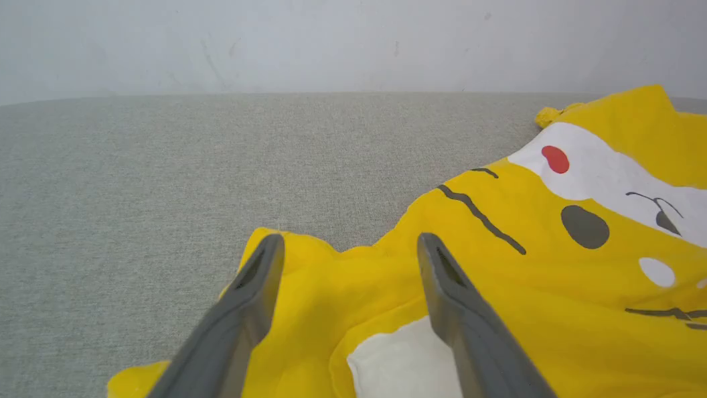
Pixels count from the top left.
### Give me the range from the camera to the spot at column 557, row 359. [m] Digits only.
0.141

### please estimate depth for the spot at column 560, row 269
[m] Digits only.
0.175

### The spot at column 580, row 222 and the spot at column 159, row 74: which is further from the camera?
spot at column 159, row 74

### Let me know whether the spot at column 700, row 140 is farther from the camera than 0.1 m. (yes/no)
yes

### How far is the spot at column 700, row 140 located from the spot at column 560, row 269? [m] Digits only.
0.254

### How much distance lies between the spot at column 557, row 359 and the spot at column 580, row 222, point to point? [m] Digits only.
0.101

### What's the distance from my viewpoint to the spot at column 67, row 372? [m] Digits only.
0.151

